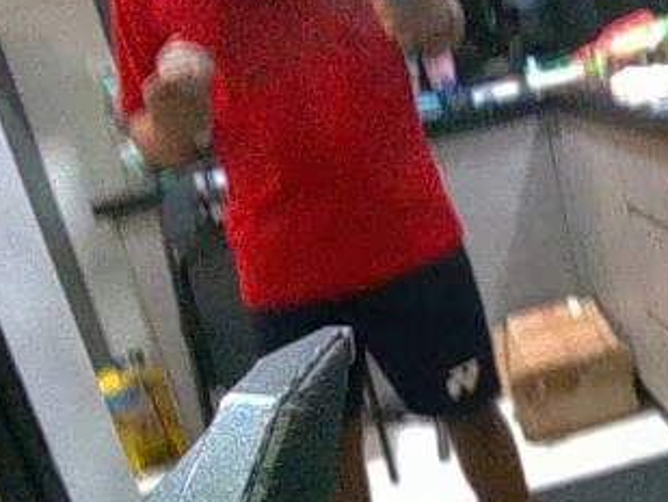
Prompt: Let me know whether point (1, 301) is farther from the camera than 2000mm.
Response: nope

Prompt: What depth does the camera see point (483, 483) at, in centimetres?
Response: 135.4cm

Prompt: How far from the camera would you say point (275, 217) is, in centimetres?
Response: 122.5cm

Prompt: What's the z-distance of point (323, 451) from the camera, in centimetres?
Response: 10.0cm

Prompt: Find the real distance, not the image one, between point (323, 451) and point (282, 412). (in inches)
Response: 0.5in

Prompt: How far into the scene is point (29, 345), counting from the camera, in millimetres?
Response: 1069mm

